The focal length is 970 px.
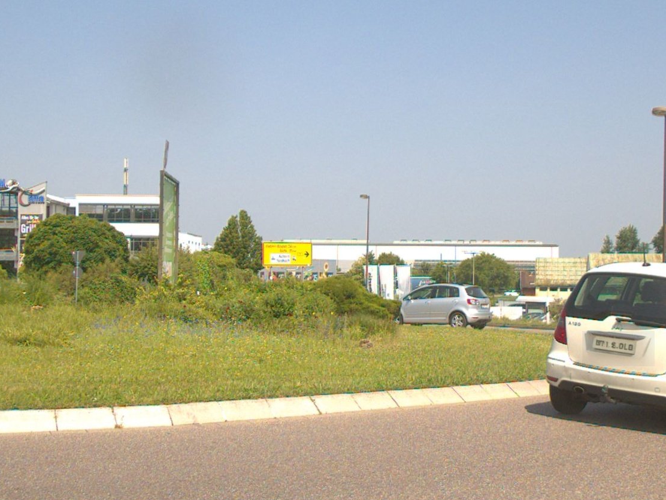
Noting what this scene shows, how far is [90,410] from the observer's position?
863cm

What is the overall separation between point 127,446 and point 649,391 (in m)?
4.64

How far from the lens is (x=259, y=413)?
9.27 meters

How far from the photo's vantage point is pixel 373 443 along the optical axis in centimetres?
802

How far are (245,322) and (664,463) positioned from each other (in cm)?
931

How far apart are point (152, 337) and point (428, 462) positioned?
7273 millimetres

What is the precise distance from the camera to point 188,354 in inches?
505

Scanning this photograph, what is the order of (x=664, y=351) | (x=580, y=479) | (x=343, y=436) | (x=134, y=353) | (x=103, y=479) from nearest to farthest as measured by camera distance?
(x=103, y=479) → (x=580, y=479) → (x=343, y=436) → (x=664, y=351) → (x=134, y=353)

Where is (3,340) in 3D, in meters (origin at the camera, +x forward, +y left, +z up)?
(13.15, 4.47, -1.17)

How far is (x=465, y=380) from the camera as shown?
11465 millimetres

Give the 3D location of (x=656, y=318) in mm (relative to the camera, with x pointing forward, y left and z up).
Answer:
(8882, -2984, -599)

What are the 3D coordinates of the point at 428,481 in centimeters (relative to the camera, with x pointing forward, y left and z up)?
(674, -67, -154)

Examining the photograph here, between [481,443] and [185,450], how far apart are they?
2.48m

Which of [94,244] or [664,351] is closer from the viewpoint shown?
[664,351]

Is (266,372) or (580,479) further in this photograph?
(266,372)

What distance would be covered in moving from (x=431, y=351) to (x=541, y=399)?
539 cm

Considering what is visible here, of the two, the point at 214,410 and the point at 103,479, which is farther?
the point at 214,410

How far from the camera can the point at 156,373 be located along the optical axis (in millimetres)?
10903

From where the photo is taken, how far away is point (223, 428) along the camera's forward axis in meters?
8.53

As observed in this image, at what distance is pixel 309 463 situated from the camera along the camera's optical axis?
23.9ft

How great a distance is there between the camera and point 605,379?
904cm

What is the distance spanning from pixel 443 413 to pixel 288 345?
534 cm

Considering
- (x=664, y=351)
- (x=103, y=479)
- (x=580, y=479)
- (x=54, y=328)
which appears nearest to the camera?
(x=103, y=479)
